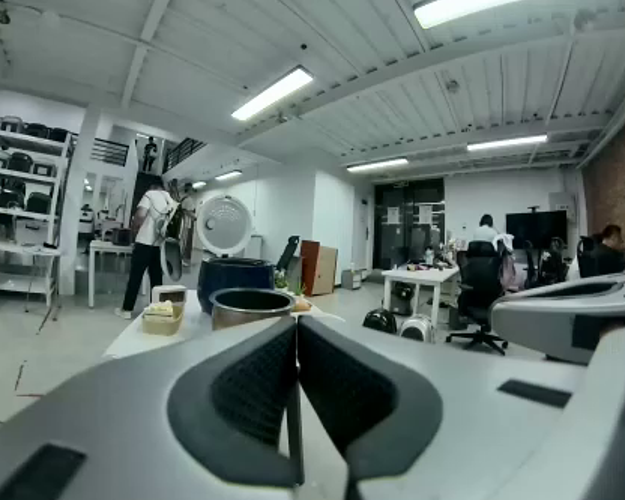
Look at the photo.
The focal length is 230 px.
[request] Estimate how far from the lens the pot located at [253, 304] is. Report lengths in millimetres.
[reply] It's roughly 699 millimetres from the lens.
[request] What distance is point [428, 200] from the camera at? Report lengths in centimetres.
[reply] Maybe 493.3 centimetres.
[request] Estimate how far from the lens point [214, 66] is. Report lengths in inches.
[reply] Looks like 72.6 inches.
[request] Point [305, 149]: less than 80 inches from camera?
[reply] No
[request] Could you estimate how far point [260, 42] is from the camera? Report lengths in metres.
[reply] The depth is 1.553 metres.
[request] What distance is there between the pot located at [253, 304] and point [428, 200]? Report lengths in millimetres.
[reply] I'd say 5285 millimetres.
